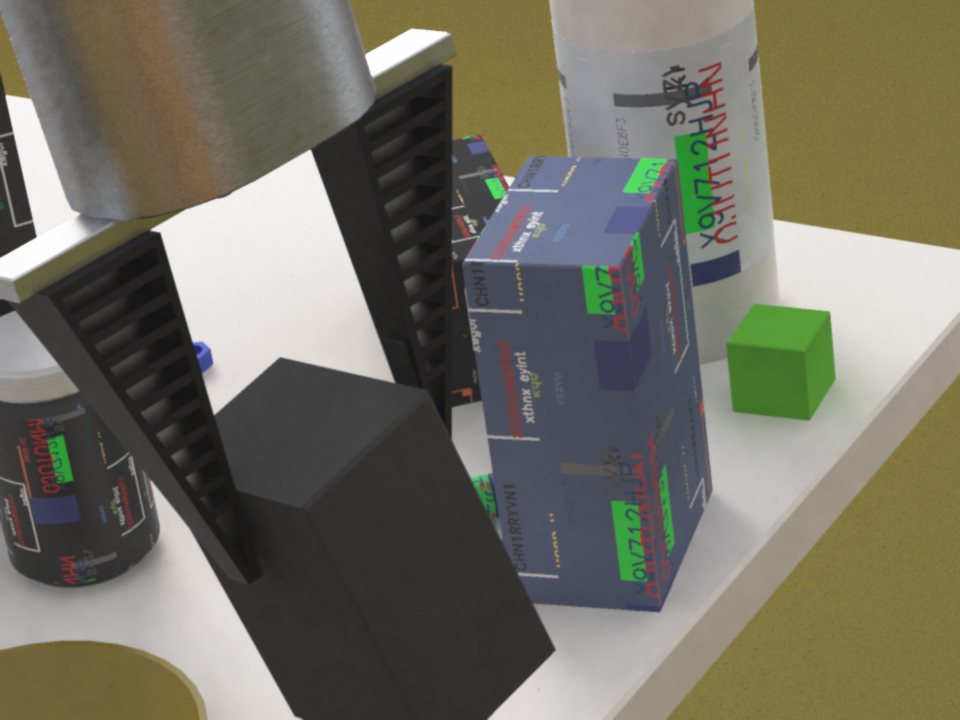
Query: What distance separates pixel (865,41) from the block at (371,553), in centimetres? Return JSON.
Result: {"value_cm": 257}
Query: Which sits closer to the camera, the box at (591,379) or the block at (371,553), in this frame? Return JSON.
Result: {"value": "block"}
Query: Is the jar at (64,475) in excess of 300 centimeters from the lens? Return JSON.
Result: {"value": false}
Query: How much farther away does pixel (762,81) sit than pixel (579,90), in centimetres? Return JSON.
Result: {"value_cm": 181}
